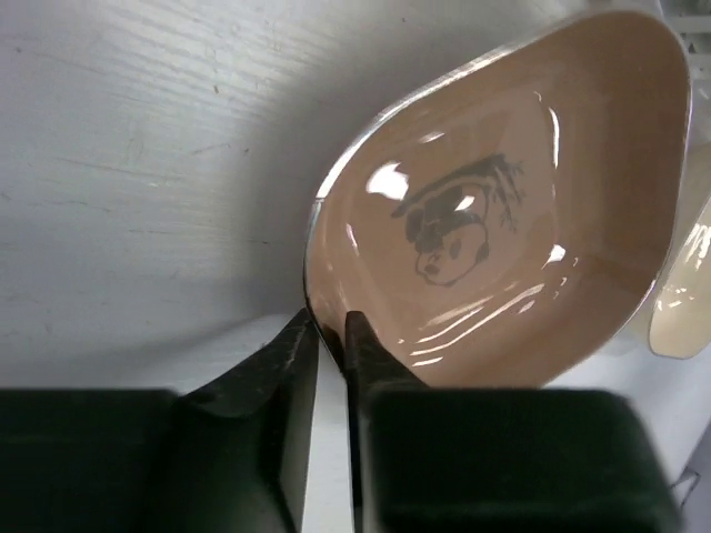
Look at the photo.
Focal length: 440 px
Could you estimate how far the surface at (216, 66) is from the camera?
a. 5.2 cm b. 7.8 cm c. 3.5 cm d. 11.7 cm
d.
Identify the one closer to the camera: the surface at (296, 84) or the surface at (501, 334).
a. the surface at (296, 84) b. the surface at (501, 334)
a.
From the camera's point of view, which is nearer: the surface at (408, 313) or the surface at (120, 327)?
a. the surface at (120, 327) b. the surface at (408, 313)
a.
